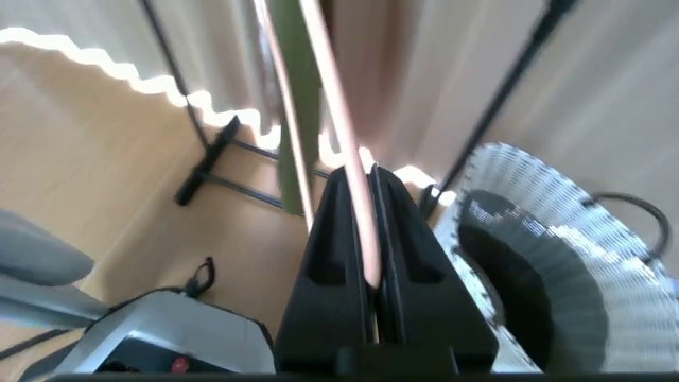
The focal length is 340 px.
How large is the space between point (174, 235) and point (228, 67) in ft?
1.758

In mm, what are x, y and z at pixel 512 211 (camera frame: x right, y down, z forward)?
(439, 50, 865)

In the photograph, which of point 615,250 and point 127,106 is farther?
point 127,106

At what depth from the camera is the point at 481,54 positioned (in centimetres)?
78.3

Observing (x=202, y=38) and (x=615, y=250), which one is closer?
(x=615, y=250)

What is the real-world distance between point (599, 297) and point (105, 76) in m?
1.652

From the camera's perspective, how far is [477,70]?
823mm

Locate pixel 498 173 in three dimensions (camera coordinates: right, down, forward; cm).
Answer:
(38.7, -4.4, 83.6)

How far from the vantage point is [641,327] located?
0.603 metres

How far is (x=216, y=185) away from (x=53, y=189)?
52.1 centimetres

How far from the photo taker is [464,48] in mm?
785

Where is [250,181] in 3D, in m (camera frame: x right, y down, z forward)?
(-0.285, -0.032, 1.146)

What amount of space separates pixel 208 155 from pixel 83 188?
1.342 feet

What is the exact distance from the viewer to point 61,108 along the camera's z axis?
1234 millimetres

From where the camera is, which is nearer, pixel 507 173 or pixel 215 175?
pixel 507 173

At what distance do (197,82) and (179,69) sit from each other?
0.229 ft

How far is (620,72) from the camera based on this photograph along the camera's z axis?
73.1 centimetres

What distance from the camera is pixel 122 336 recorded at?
26.76 inches

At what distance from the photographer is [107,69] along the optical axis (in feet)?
4.150

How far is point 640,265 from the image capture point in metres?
0.623

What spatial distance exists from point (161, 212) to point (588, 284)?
1.146 metres
